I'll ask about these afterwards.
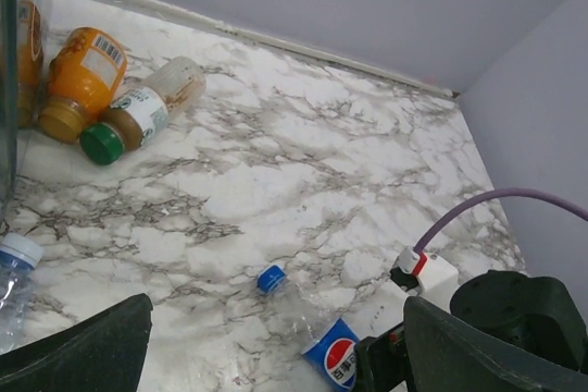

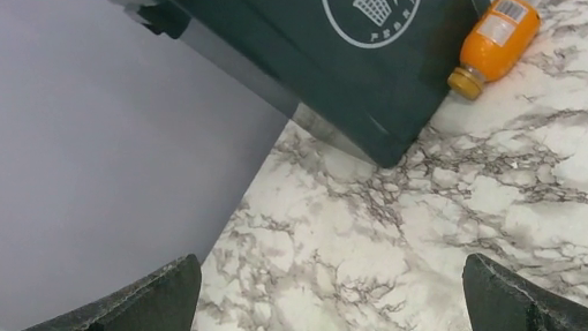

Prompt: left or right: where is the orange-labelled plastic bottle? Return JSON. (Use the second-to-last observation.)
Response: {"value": "left"}

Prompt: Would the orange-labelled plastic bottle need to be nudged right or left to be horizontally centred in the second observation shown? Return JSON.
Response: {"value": "left"}

